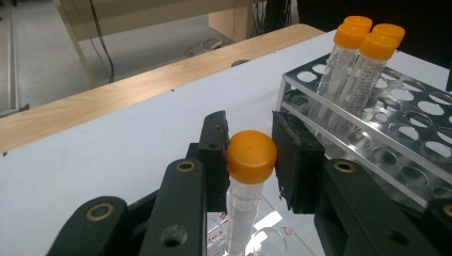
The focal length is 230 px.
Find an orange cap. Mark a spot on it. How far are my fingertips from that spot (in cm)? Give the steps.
Where the fingertips would meet: pixel (246, 132), depth ≈ 11.2 cm
Orange cap: pixel (252, 152), depth ≈ 8.7 cm
Ahead = object depth − fingertip depth = 8.7 − 11.2 = -2.5 cm
Right of the fingertips ≈ 0.0 cm
Down from the fingertips ≈ 0.7 cm
Distance = √(ahead² + right² + down²) = √((-2.5)² + 0.0² + 0.7²) = 2.6 cm
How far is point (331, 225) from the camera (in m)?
0.068
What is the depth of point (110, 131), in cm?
27.2
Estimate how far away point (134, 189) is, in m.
0.218
